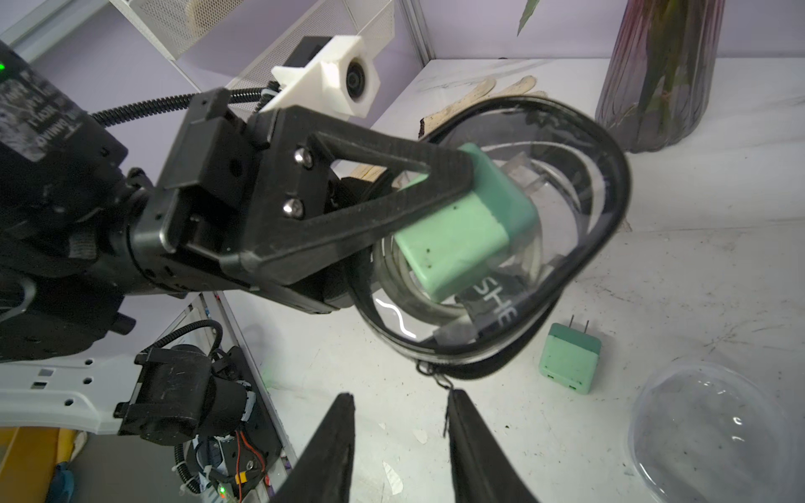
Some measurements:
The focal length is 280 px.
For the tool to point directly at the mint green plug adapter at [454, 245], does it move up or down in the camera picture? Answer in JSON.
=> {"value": "up"}
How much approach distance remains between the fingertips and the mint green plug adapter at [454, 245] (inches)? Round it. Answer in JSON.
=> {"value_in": 1}
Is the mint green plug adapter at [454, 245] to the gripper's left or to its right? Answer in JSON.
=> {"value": "right"}
